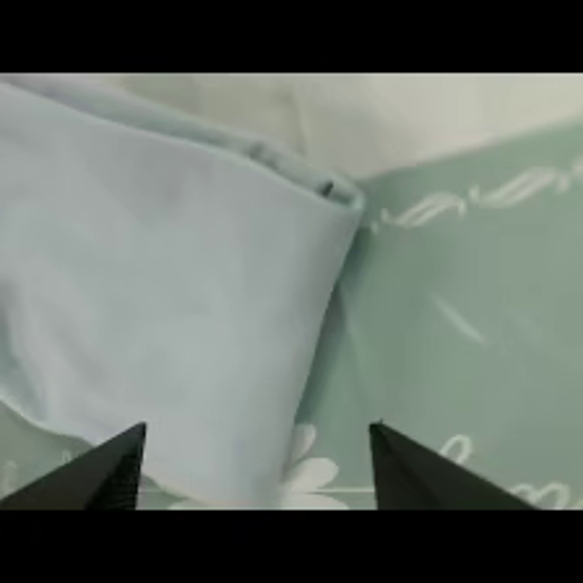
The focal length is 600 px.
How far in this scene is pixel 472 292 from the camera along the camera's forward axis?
0.806 ft

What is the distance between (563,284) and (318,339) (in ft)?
0.35

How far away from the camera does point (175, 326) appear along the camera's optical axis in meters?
0.33

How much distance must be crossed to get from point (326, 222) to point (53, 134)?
17.9 cm

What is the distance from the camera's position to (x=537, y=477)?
242mm

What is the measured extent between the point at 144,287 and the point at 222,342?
0.06 m

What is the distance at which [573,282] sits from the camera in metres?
0.23

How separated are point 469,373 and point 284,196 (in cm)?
11.3

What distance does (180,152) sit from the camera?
0.988 feet

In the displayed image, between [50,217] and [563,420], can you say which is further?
[50,217]

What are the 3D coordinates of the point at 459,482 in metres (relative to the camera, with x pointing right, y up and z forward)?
(0.051, -0.039, 0.147)

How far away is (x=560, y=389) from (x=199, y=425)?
0.18 meters

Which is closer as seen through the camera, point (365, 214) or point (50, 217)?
point (365, 214)

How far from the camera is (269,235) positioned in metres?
0.28

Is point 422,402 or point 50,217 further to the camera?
point 50,217

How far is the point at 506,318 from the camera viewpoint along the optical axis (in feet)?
0.79

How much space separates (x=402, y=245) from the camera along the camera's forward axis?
25.8 centimetres

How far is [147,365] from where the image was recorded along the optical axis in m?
0.35

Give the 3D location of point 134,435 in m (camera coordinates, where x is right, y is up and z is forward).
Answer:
(-0.036, -0.034, 0.182)

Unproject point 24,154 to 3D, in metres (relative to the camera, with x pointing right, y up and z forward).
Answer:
(-0.137, 0.102, 0.359)

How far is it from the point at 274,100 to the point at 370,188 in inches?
2.46
